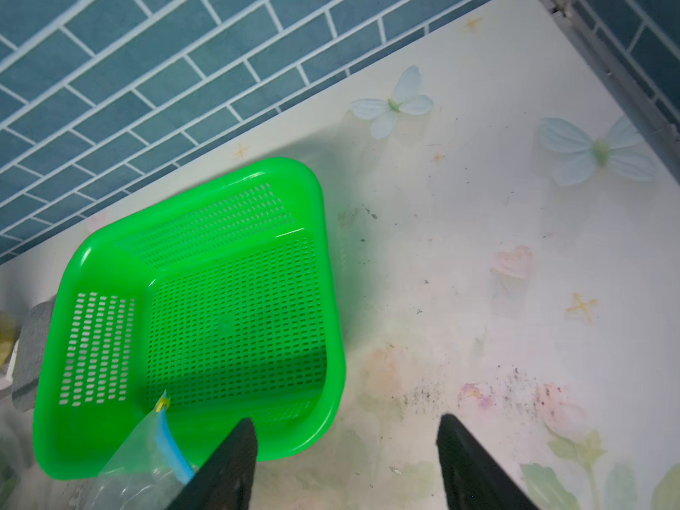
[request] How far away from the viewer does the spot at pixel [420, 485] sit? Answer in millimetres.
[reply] 263 millimetres
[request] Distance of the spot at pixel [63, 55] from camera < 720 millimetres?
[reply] yes
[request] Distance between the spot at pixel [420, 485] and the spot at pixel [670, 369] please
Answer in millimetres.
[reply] 230 millimetres
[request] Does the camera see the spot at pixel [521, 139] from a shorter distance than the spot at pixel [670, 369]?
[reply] no
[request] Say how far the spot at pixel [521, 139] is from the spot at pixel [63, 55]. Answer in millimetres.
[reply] 571 millimetres
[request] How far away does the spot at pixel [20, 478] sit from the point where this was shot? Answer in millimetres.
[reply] 433 millimetres
